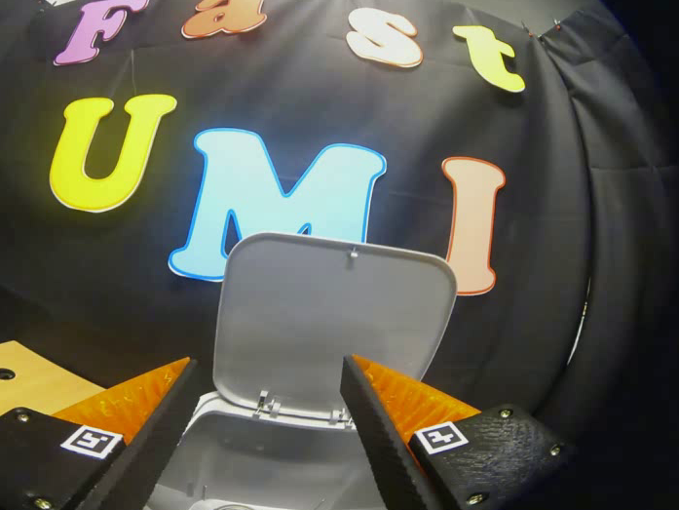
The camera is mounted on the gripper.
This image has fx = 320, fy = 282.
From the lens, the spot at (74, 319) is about 18 inches away.
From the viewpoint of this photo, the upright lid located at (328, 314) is 10 inches away.
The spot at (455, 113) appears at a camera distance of 23 inches.
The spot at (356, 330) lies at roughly 10 inches from the camera.
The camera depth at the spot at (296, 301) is 10 inches.
